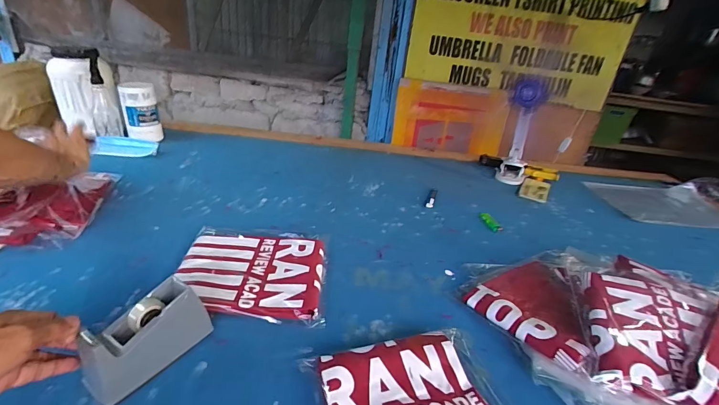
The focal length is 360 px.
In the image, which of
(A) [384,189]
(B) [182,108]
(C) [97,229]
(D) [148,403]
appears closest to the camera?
(D) [148,403]

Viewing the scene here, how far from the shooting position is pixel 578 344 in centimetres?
50.6

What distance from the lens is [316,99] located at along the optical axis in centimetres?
149.3

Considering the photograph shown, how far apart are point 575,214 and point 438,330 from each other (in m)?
0.665

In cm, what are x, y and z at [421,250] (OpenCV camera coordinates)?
(13.0, 10.1, 76.2)

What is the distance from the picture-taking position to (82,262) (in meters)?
0.616

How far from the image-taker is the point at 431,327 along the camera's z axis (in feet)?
1.843

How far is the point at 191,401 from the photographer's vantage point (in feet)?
1.395

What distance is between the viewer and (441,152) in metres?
1.391

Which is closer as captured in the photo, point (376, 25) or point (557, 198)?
point (557, 198)

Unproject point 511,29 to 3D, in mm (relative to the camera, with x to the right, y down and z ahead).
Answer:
(551, -629, 1314)

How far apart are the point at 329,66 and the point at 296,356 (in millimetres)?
1256

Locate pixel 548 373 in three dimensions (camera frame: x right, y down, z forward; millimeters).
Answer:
(252, 229, 483)

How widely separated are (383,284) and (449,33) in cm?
106.2

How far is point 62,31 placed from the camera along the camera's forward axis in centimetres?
142.8

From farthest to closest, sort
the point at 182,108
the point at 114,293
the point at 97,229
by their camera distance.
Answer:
the point at 182,108, the point at 97,229, the point at 114,293

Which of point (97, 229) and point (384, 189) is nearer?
point (97, 229)

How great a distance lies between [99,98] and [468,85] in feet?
4.024

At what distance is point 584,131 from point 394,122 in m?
0.735

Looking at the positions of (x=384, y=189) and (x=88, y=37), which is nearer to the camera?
(x=384, y=189)

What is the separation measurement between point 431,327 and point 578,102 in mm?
1238

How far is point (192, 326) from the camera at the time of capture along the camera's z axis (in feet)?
1.542

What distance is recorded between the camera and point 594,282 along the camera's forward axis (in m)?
0.575
